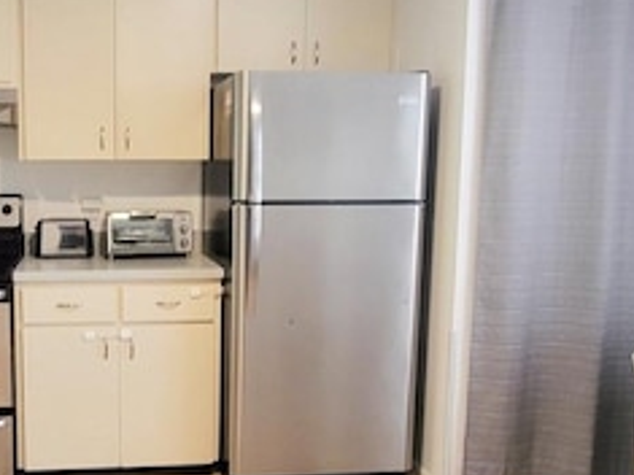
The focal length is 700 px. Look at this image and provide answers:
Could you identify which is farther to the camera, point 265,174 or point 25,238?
point 25,238

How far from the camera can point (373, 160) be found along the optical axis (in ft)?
8.90

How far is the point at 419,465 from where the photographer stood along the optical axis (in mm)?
3088

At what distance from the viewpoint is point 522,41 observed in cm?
266

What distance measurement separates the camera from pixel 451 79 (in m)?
2.78

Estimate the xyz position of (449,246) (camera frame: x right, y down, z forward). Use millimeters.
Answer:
(461, 37, 2817)

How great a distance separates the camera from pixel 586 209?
2804mm

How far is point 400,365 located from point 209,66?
1.46 m

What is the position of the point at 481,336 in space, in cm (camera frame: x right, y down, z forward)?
(57, 37, 279)

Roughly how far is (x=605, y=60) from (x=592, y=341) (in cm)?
100

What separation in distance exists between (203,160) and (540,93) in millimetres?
1340

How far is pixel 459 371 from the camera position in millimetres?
2852

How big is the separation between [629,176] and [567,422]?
0.92 meters

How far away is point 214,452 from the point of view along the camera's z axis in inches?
112

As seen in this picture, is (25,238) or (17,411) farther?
(25,238)

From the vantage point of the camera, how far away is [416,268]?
2841 millimetres

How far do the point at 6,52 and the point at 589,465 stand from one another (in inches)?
109

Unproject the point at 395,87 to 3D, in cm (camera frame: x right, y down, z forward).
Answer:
(26, -55, 271)

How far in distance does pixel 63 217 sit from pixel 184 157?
68cm

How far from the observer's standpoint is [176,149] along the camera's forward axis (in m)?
2.97
